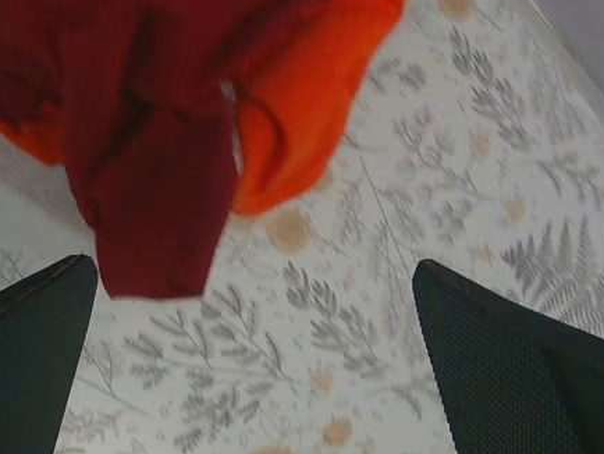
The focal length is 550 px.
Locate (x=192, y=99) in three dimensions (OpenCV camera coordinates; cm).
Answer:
(-4.1, -4.7, 19.9)

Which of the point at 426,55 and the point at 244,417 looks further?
the point at 426,55

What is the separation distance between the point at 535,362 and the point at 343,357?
0.293m

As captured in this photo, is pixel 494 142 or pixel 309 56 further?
pixel 494 142

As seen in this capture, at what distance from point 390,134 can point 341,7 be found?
158mm

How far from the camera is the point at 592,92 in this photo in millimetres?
448

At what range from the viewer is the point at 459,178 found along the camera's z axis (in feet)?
1.314

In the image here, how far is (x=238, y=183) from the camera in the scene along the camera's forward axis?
0.230 metres

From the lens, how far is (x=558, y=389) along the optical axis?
0.082 metres

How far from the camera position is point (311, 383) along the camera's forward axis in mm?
366

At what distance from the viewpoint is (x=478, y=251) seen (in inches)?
16.23

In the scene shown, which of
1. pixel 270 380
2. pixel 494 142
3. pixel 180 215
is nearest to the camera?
pixel 180 215

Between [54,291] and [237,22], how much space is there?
4.77 inches

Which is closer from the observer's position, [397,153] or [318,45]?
[318,45]

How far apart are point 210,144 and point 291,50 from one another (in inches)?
2.02

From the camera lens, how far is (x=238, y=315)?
0.341 meters

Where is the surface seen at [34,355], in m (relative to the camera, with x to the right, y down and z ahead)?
(-0.055, 0.027, 0.109)

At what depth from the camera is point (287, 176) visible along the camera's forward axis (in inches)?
9.70

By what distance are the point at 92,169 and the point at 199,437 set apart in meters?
0.206

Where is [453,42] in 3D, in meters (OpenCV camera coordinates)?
(0.106, -0.130, 0.389)

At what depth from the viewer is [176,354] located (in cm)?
32.7

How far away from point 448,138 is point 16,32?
0.961ft

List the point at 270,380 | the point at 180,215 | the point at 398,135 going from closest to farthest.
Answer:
the point at 180,215
the point at 270,380
the point at 398,135
